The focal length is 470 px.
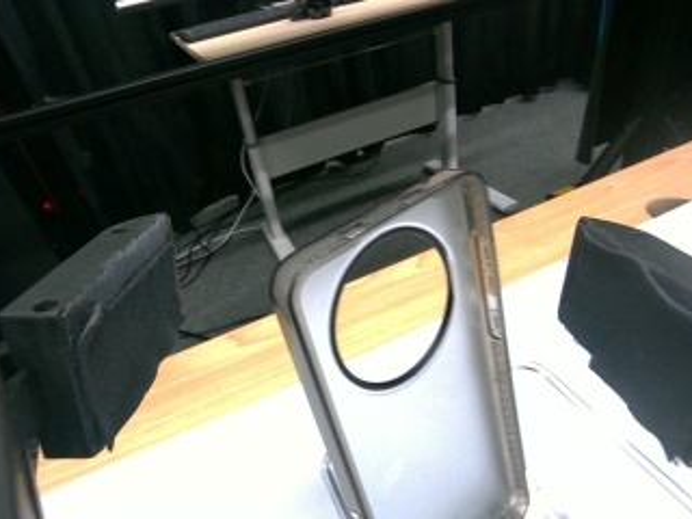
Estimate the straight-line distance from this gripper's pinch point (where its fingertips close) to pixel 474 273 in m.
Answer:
0.068

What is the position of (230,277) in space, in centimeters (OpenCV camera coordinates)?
(-40.4, 6.4, 163.0)

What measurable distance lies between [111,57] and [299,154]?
70.6 cm

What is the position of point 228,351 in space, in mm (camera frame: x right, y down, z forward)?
(-91, 71, 359)

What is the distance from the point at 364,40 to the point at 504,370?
3.081ft

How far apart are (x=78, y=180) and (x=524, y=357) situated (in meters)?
1.195

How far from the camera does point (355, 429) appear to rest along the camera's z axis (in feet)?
0.472

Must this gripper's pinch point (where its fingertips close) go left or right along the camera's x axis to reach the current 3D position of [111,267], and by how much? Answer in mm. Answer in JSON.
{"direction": "left", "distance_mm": 47}

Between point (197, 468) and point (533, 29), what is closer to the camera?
point (197, 468)

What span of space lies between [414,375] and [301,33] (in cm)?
100.0

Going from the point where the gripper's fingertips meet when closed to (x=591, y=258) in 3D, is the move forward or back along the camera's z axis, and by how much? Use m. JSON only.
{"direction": "back", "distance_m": 0.019}

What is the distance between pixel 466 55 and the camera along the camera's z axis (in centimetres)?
216.4

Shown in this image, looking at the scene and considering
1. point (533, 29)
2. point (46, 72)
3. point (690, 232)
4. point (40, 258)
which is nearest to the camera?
point (690, 232)

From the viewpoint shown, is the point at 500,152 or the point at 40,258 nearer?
the point at 40,258

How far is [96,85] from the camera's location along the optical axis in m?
1.615

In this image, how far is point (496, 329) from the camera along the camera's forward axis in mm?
179

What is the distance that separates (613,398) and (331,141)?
1.535 m

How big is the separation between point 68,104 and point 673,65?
4.769 ft

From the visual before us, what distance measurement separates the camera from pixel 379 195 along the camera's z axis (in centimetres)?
189.3

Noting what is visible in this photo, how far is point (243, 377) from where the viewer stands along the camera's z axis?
1.083 ft

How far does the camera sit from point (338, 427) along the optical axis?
13.7cm

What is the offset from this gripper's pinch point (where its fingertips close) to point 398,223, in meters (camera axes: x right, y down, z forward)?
(0.008, -0.013, 0.027)

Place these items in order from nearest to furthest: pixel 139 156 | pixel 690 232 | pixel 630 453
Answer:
pixel 630 453 → pixel 690 232 → pixel 139 156

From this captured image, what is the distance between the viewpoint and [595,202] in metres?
0.455

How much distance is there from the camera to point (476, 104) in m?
2.321

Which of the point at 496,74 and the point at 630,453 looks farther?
the point at 496,74

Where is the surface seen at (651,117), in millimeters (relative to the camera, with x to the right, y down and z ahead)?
(869, -403, 1342)
